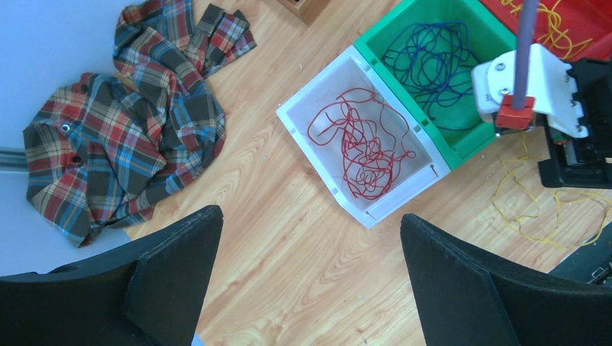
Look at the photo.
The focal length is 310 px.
Is the white bin at pixel 328,83 in excess of 56 cm from the lens? Answer in JSON. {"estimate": false}
is the shirt at pixel 130,130 further away than 26 cm from cam
Answer in JSON. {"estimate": true}
Estimate the camera's range to the spot at 294,246. Give it in cm. Answer in JSON. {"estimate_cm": 45.2}
The spot at 373,68 or the spot at 252,21, which one's closer? Answer in JSON. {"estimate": "spot at 373,68"}
Distance, the white bin at pixel 328,83 to the spot at 252,21 (cm)? Answer in JSON. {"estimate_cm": 21.1}
